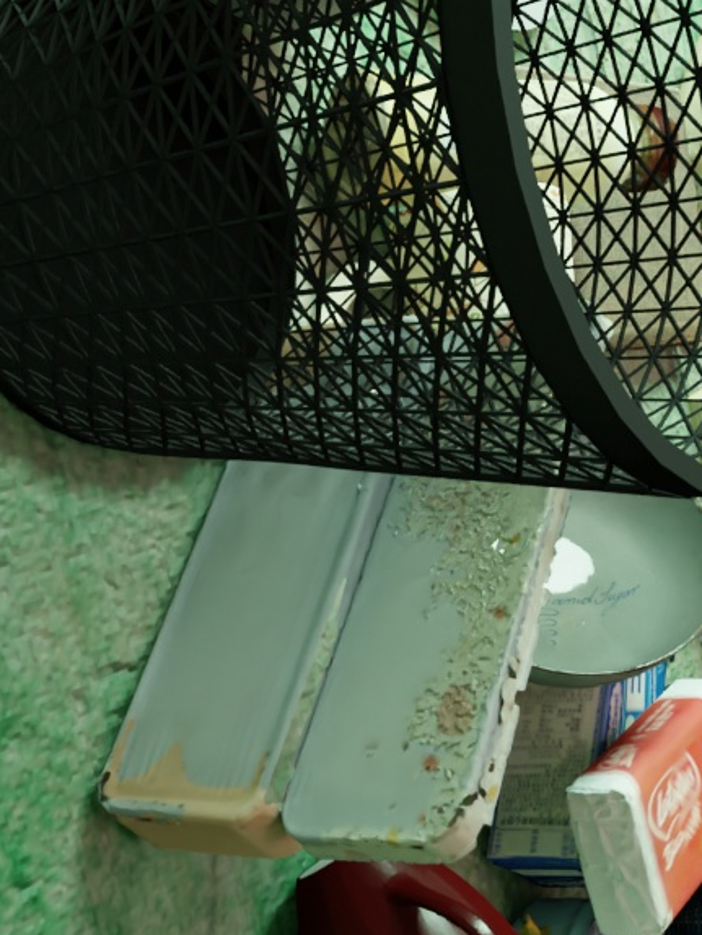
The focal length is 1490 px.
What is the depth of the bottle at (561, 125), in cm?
66.2
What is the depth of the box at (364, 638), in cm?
53.0
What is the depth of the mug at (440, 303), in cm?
64.3
